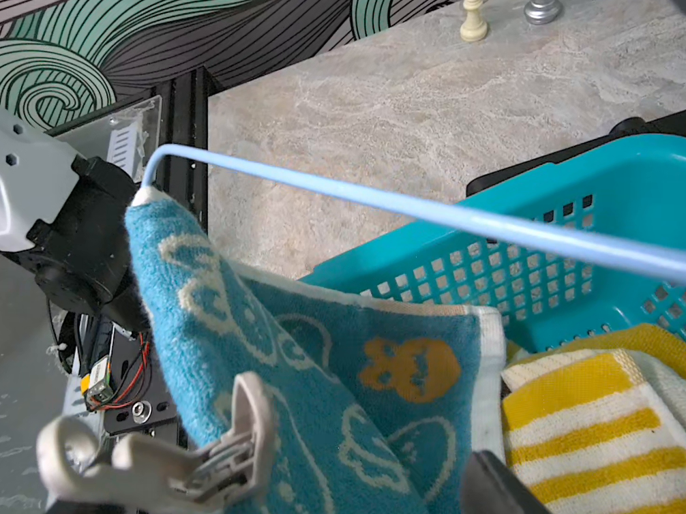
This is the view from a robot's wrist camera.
Looking at the yellow striped towel located at [604, 455] and the teal basket located at [649, 188], the one lying closer to the gripper's fingertips is the yellow striped towel.
Since the teal basket located at [649, 188] won't move, the teal-blue bunny towel located at [376, 372] must go to the right in the image to meet it.
Toward the teal basket located at [649, 188], the teal-blue bunny towel located at [376, 372] must move in the image in this vertical direction: up.
